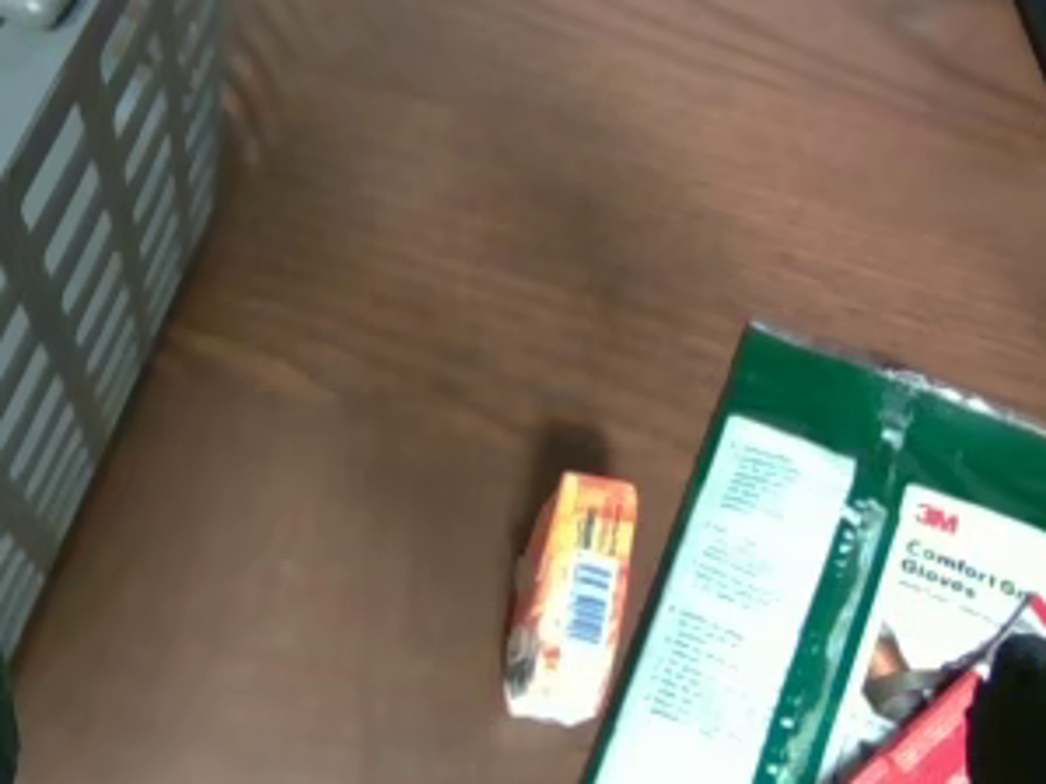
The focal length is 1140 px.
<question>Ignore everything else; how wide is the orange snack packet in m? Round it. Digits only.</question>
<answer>0.03</answer>
